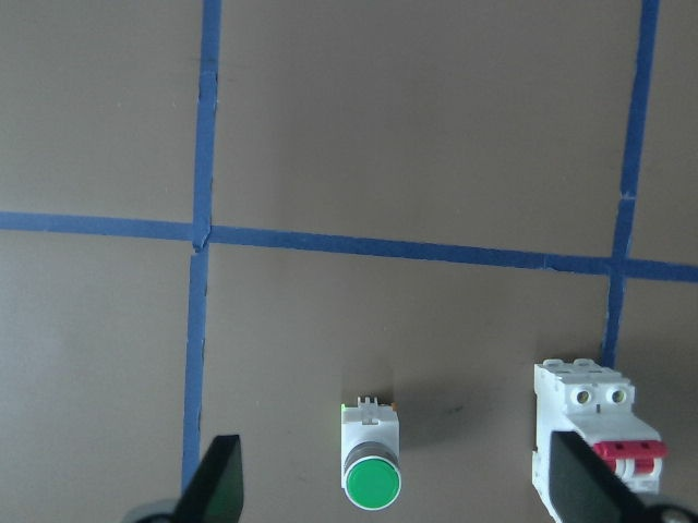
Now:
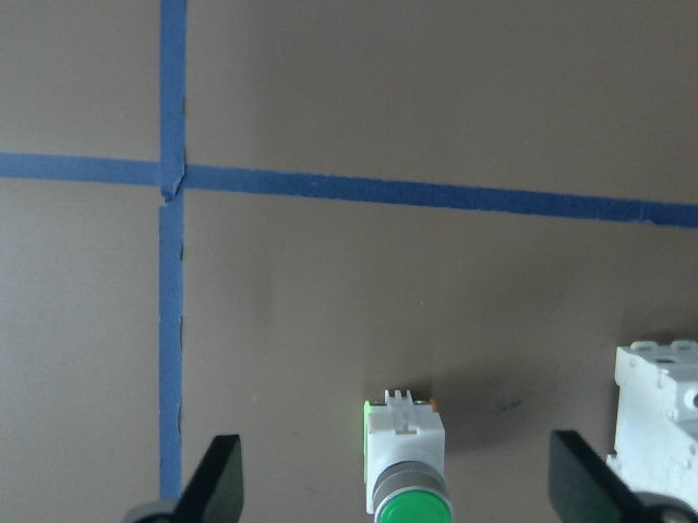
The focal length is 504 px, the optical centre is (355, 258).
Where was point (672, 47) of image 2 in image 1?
[560, 144]
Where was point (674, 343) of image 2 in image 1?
[576, 361]
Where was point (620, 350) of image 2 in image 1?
[535, 366]
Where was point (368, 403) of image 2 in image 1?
[343, 405]
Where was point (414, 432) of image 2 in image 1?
[376, 423]
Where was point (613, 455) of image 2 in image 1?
[536, 451]
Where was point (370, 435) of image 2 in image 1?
[343, 425]
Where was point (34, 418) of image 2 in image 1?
[85, 418]
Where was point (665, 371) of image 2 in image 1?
[560, 377]
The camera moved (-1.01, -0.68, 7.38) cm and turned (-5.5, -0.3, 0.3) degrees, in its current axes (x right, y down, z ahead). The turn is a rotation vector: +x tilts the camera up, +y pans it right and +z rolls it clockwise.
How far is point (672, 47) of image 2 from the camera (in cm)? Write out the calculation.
Match in image 1: (560, 144)
Lens distortion: small
With the camera's turn undone = (560, 144) rotated by (5.5, 0.3, -0.3) degrees = (568, 90)
Shift in x = 568 - 672 = -104 px
Pixels from centre = 568 - 355 = 213 px
Depth = (focal length * move right - pixels from centre * move ahead) / shift = (504 * (-1.01) - 213 * 7.38) / (-104) = (-509.04 - 1571.94) / (-104) = -2080.98 / (-104) = 20.0 cm
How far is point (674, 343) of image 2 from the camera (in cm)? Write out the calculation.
Match in image 1: (576, 361)
Lens distortion: small
With the camera's turn undone = (576, 361) rotated by (5.5, 0.3, -0.3) degrees = (576, 310)
Shift in x = 576 - 674 = -98 px
Pixels from centre = 576 - 355 = 221 px
Depth = (focal length * move right - pixels from centre * move ahead) / shift = (504 * (-1.01) - 221 * 7.38) / (-98) = (-509.04 - 1630.98) / (-98) = -2140.02 / (-98) = 21.8 cm
